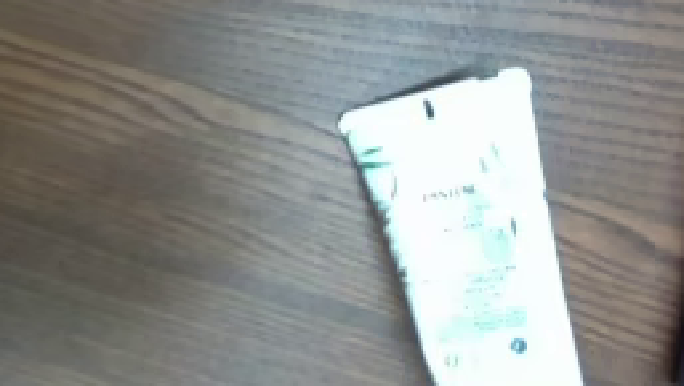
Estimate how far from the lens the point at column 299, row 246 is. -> roughly 38.1 cm
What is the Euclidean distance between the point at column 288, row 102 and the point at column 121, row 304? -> roughly 11.4 cm
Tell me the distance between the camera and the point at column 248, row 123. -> roughly 37.1 cm
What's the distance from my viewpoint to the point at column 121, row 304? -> roughly 37.2 cm
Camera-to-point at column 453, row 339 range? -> roughly 36.3 cm
